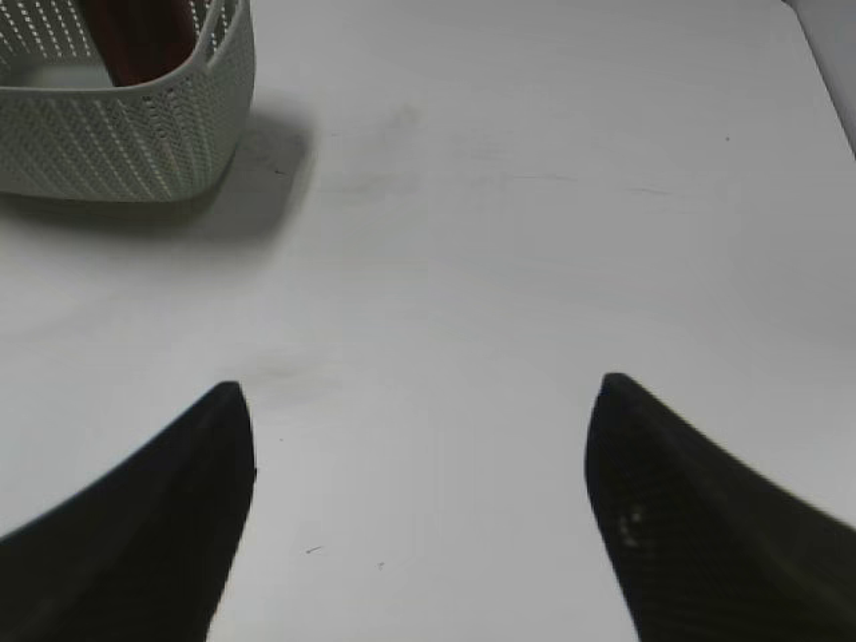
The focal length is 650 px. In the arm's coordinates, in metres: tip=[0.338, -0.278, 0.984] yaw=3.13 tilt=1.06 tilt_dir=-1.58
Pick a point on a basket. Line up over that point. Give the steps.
Basket: pixel (134, 127)
Spot straight below the gripper: (420, 636)
Error right in the image ~ -0.137 m
Error up in the image ~ 0.209 m
Image right, in the arm's axes = (cos(yaw), sin(yaw)) = (cos(3.13), sin(3.13)) = (-1.000, 0.012)
Image up, in the arm's axes = (-sin(yaw), cos(yaw)) = (-0.012, -1.000)
Move = error right * image right + error up * image up = -0.137 * (-1.000, 0.012) + 0.209 * (-0.012, -1.000) = (0.134, -0.211) m
Target = tip + move = (0.338, -0.278) + (0.134, -0.211) = (0.472, -0.489) m
Length of the move = sqrt(0.134**2 + (-0.211)**2) = 0.250 m
Already lined up (within 0.02 m)? 0.250 >= 0.02, so no
